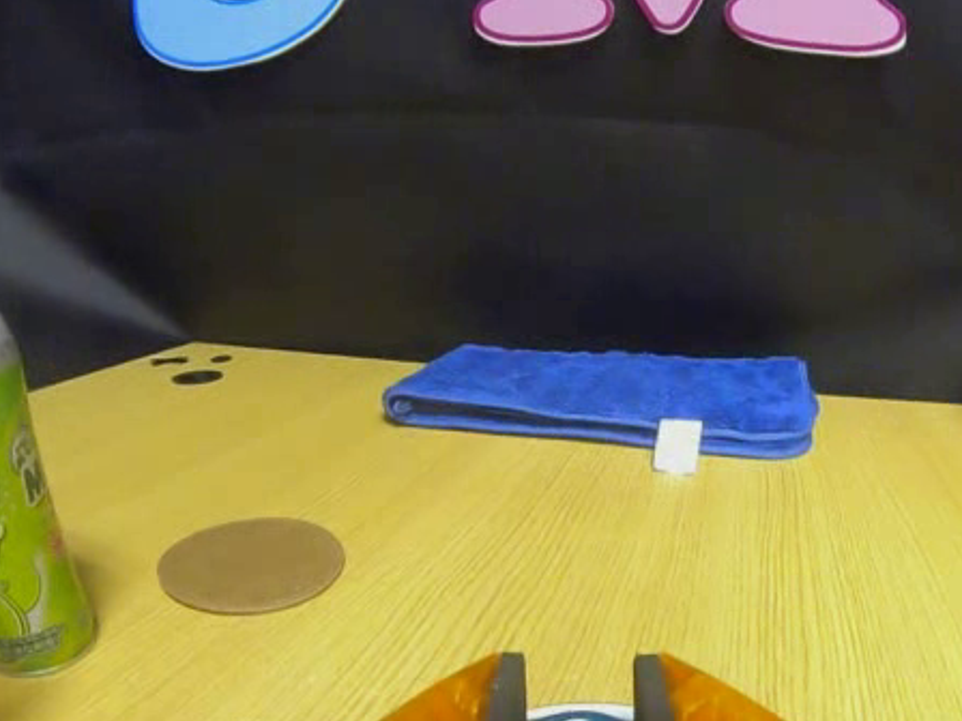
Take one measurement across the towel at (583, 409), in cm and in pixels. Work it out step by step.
True size ≈ 38.3 cm
Edges: (383, 402), (816, 418)
Size in the image = √((816 − 383)² + (418 − 402)²) = 433 px
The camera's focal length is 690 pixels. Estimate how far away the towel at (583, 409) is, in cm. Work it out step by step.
Distance from the camera = focal length × true size / size in the image = 690 × 38.3 / 433 = 61.0 cm
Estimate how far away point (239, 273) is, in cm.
75.1
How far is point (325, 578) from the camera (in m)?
0.320
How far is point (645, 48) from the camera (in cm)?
56.5
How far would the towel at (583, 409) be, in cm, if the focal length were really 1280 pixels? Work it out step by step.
Distance from the camera = focal length × true size / size in the image = 1280 × 38.3 / 433 = 113.2 cm
